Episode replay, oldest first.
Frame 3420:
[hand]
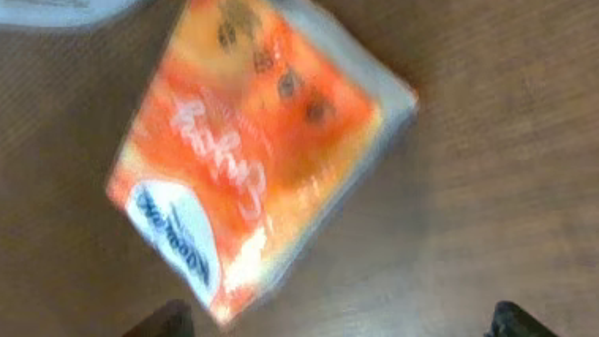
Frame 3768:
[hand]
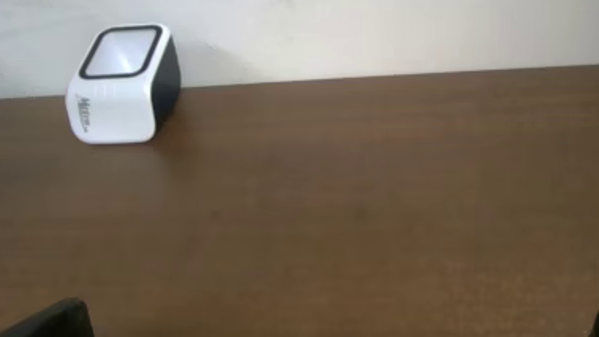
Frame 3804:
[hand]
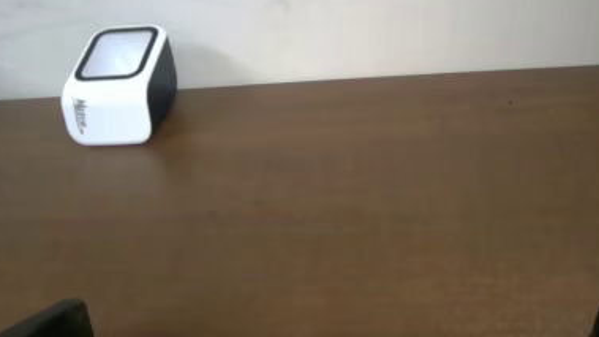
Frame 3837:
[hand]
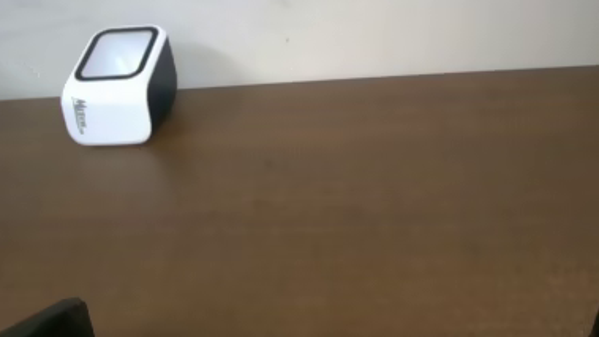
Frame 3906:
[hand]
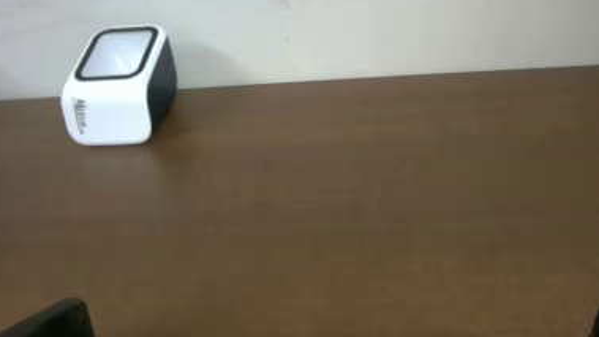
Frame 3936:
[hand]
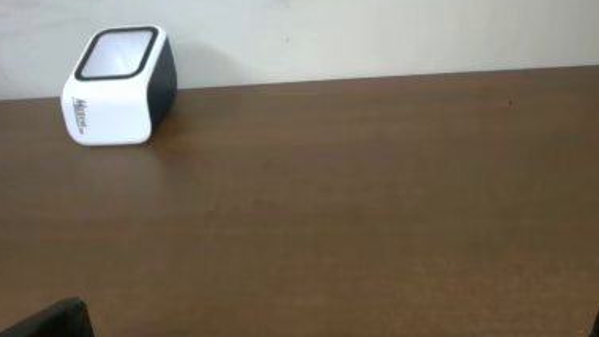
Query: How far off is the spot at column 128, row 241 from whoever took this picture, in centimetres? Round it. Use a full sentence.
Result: The image puts the spot at column 128, row 241 at a depth of 41 centimeters.
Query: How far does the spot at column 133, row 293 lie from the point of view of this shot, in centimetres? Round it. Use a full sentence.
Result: In this image, the depth of the spot at column 133, row 293 is roughly 36 centimeters.
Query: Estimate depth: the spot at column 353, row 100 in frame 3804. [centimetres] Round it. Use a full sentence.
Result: The distance from the camera to the spot at column 353, row 100 in frame 3804 is 57 centimeters.
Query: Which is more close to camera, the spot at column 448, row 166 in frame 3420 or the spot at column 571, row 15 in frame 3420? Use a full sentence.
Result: Comparing the spot at column 448, row 166 in frame 3420 with the spot at column 571, row 15 in frame 3420, the nearer to the camera is the spot at column 571, row 15 in frame 3420.
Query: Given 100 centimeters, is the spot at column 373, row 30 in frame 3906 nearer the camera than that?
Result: yes
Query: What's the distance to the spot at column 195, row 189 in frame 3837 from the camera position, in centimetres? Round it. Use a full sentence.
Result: The range from the camera to the spot at column 195, row 189 in frame 3837 is 46 centimeters.
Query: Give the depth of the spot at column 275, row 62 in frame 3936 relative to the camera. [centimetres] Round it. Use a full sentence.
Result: The camera is separated from the spot at column 275, row 62 in frame 3936 by 63 centimeters.
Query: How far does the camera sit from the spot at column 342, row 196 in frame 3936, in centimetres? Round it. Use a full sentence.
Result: The distance between the lens and the spot at column 342, row 196 in frame 3936 is 42 centimeters.
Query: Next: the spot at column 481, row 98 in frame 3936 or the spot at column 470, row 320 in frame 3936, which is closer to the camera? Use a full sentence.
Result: Of the spot at column 481, row 98 in frame 3936 and the spot at column 470, row 320 in frame 3936, the one in front from the camera's view is the spot at column 470, row 320 in frame 3936.
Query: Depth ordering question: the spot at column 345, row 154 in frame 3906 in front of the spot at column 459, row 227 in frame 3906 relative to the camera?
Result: no
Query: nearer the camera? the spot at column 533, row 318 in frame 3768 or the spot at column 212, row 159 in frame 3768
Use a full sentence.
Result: Of the spot at column 533, row 318 in frame 3768 and the spot at column 212, row 159 in frame 3768, the one in front from the camera's view is the spot at column 533, row 318 in frame 3768.
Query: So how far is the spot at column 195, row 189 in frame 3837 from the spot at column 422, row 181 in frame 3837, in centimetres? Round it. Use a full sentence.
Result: The distance of the spot at column 195, row 189 in frame 3837 from the spot at column 422, row 181 in frame 3837 is about 20 centimeters.
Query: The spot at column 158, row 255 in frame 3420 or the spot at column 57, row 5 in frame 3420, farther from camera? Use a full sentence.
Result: Of the pair the spot at column 158, row 255 in frame 3420 and the spot at column 57, row 5 in frame 3420, the one farther out is the spot at column 158, row 255 in frame 3420.
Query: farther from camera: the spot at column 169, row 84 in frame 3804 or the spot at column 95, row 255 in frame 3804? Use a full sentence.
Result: Of the spot at column 169, row 84 in frame 3804 and the spot at column 95, row 255 in frame 3804, the more remote from the camera is the spot at column 169, row 84 in frame 3804.
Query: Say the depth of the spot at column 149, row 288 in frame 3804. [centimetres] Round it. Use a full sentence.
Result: The z-distance from the camera to the spot at column 149, row 288 in frame 3804 is 36 centimeters.
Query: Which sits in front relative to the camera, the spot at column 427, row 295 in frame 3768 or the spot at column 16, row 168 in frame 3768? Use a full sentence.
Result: The spot at column 427, row 295 in frame 3768 and the spot at column 16, row 168 in frame 3768 differ in depth, and the closer of them is the spot at column 427, row 295 in frame 3768.
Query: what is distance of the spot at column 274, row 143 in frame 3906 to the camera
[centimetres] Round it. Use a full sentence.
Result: Looking through the camera, the spot at column 274, row 143 in frame 3906 is about 51 centimeters away.
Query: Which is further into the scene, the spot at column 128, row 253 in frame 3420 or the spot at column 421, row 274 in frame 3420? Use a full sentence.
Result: Checking the spot at column 128, row 253 in frame 3420 against the spot at column 421, row 274 in frame 3420, the farther from the camera turns out to be the spot at column 128, row 253 in frame 3420.
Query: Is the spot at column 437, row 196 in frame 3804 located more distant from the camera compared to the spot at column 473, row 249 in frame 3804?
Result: yes
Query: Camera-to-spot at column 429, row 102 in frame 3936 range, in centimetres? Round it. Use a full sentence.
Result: The spot at column 429, row 102 in frame 3936 lies at roughly 55 centimeters from the camera.
